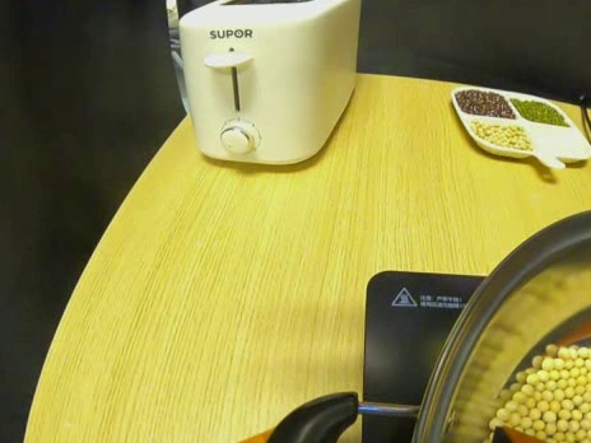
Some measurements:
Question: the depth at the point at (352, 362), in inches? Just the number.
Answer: 9.0

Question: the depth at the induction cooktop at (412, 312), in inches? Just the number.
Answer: 8.3

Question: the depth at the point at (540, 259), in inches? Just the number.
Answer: 5.0

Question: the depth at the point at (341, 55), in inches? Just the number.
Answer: 15.0

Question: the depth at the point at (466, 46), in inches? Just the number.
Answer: 19.4

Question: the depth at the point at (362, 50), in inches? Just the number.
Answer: 21.6

